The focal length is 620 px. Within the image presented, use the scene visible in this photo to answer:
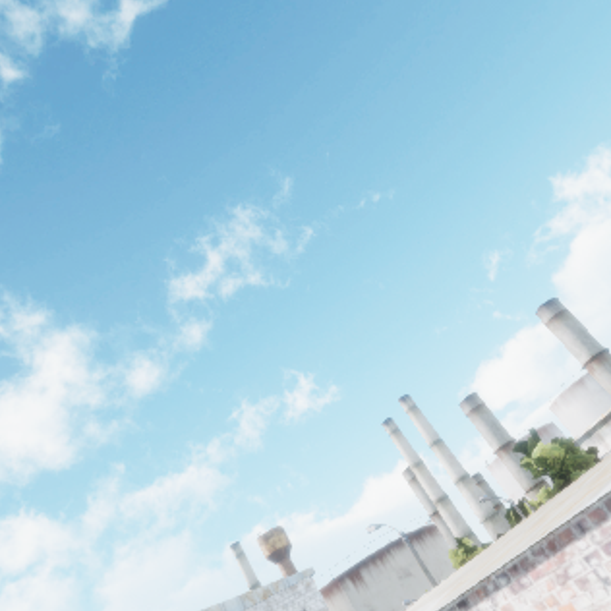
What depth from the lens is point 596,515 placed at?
7479mm

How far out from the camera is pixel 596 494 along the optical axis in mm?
7829

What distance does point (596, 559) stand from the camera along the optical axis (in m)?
7.61

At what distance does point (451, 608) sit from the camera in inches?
398

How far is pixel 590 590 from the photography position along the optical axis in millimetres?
7784

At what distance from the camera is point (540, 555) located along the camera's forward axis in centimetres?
833

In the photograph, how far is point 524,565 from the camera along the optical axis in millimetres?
8590
